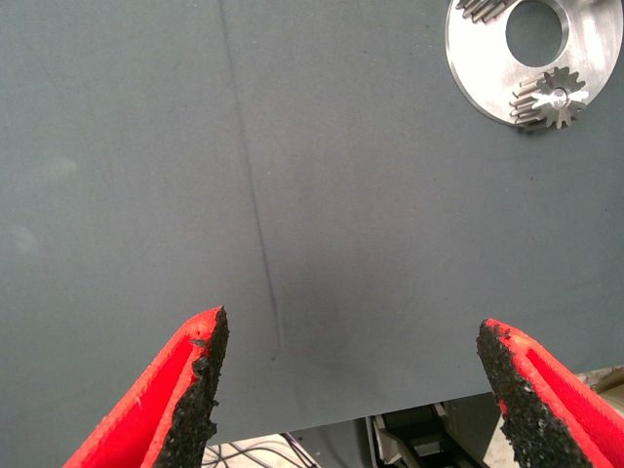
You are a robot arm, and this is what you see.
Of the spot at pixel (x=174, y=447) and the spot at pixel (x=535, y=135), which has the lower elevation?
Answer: The one that's lower is the spot at pixel (x=535, y=135).
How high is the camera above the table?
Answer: The lens's height over the table is 28.8 cm.
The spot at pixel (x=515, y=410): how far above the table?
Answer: The spot at pixel (x=515, y=410) is 21.7 cm above the table.
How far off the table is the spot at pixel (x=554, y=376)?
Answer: Measured up from the table, the spot at pixel (x=554, y=376) is at 22.2 cm.
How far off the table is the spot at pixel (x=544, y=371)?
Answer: Measured up from the table, the spot at pixel (x=544, y=371) is at 21.9 cm.
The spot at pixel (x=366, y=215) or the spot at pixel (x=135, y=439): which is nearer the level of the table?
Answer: The one that's lower is the spot at pixel (x=366, y=215).
